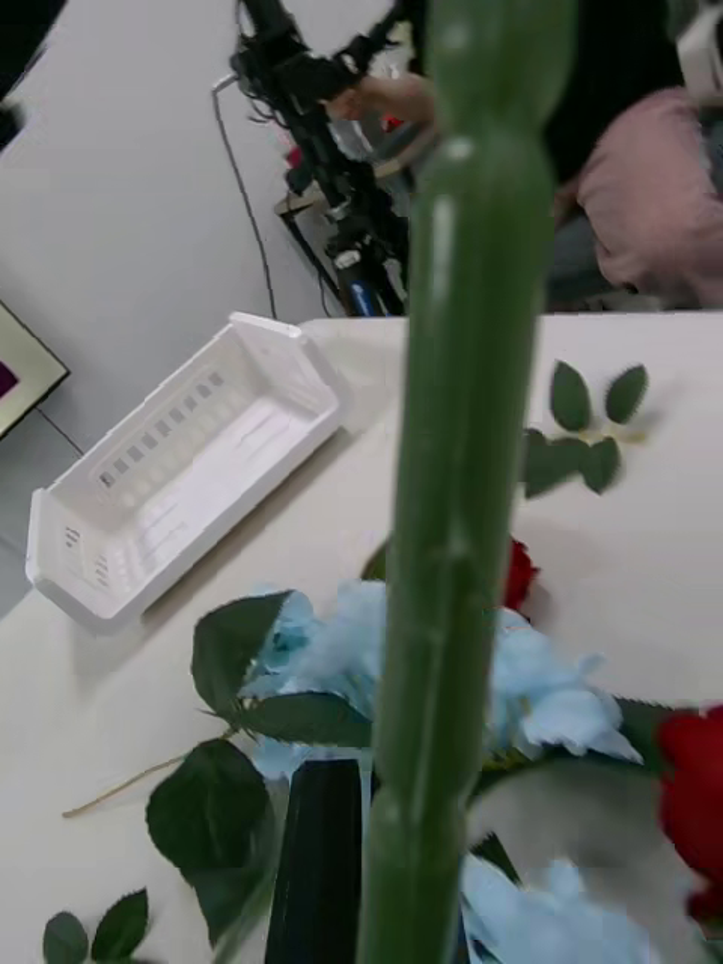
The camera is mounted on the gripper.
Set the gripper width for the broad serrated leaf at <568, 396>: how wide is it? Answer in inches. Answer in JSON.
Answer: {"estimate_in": 1.1}
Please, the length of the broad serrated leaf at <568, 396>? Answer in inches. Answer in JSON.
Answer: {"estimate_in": 2.0}
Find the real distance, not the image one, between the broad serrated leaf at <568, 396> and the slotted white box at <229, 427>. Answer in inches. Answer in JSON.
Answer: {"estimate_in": 20.2}
